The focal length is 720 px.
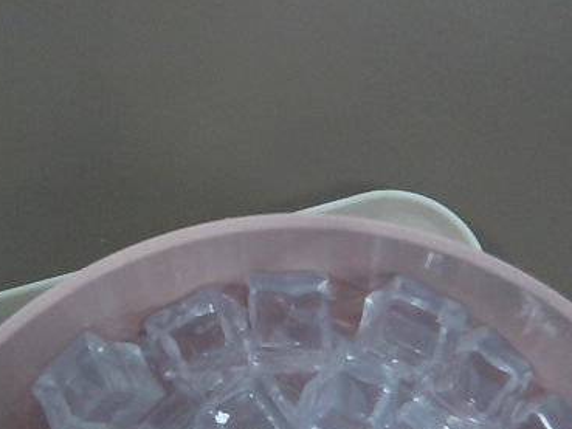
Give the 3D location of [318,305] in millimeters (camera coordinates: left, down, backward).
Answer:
(-9, 24, -192)

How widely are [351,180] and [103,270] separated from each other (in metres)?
0.128

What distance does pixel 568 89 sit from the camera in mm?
275

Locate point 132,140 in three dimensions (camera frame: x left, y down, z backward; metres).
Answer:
(0.057, -0.028, -0.272)

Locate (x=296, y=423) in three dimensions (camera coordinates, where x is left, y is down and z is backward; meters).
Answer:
(-0.003, 0.055, -0.187)

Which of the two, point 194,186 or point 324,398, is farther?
point 194,186

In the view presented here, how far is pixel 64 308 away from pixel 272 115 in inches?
5.14

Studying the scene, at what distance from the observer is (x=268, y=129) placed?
27.2 centimetres

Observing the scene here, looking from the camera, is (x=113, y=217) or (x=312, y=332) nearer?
(x=312, y=332)

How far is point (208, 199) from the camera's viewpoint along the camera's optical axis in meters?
0.269

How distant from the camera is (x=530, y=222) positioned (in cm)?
26.8

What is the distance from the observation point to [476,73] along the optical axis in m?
0.276

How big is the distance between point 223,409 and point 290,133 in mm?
117

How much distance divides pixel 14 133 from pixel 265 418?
0.152m

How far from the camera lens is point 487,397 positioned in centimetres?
19.1

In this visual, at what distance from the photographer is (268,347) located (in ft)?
0.621

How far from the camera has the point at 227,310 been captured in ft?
0.619

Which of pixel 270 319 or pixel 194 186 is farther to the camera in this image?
pixel 194 186

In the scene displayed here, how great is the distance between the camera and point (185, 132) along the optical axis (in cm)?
27.2

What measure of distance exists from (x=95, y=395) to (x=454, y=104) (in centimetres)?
16.9
